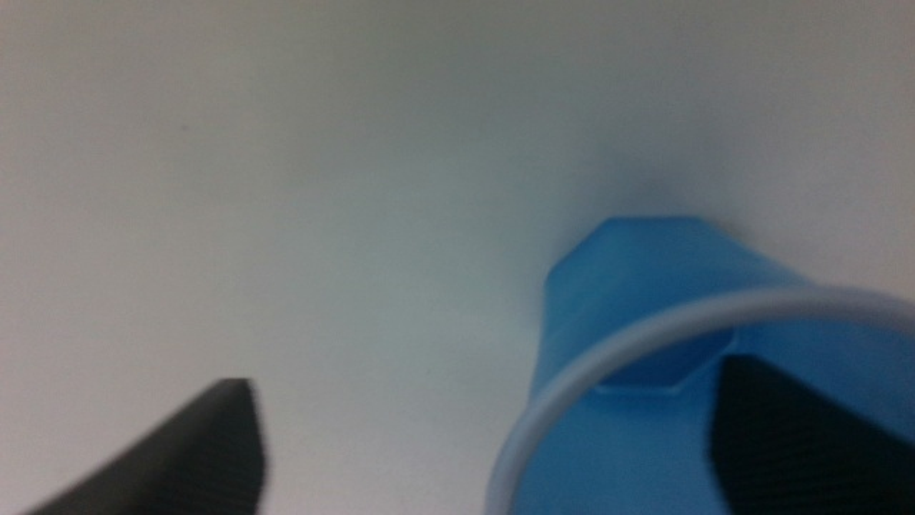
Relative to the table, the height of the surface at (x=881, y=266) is 0.0 cm.
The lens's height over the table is 14.3 cm.
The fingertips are 4.1 cm off the table.
